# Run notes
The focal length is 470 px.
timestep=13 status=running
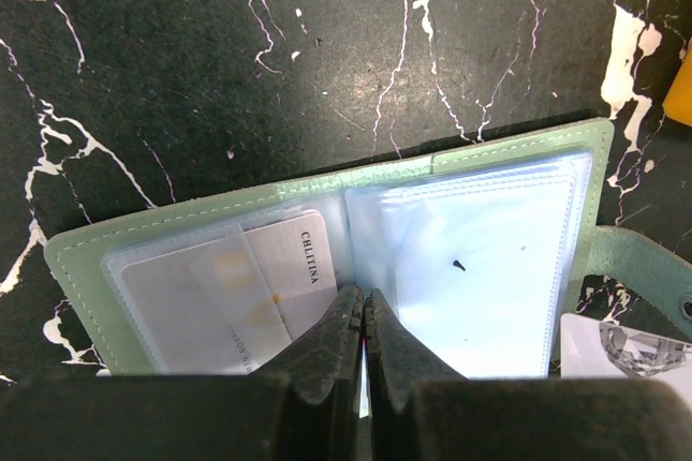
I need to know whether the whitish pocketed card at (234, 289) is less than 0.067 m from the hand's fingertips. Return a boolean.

True

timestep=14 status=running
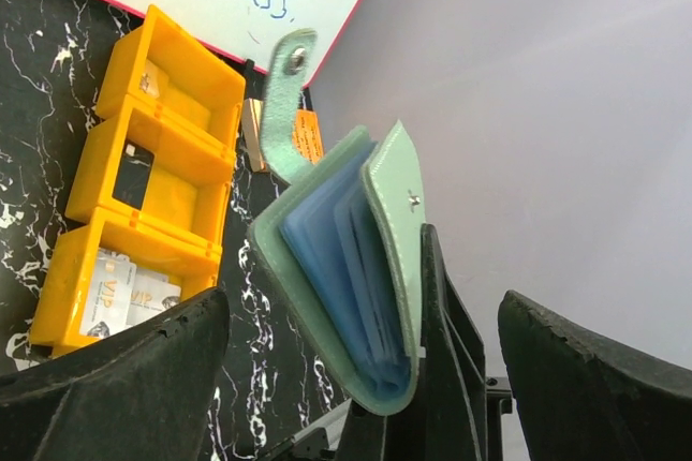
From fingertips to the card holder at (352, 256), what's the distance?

~0.024 m.

